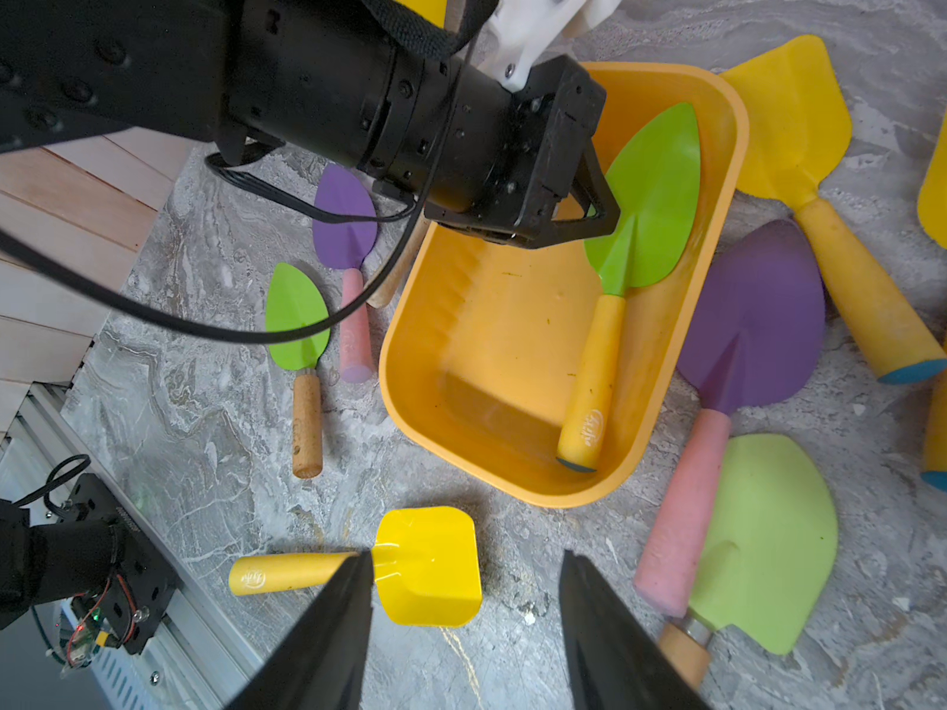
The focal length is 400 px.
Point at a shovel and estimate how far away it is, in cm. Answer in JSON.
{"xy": [785, 82], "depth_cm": 25.0}
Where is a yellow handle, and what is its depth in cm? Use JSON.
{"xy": [900, 348], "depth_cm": 19.1}
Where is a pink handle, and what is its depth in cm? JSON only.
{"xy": [671, 555], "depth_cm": 20.4}
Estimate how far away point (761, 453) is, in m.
0.225
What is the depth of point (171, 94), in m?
0.108
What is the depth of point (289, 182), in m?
0.442
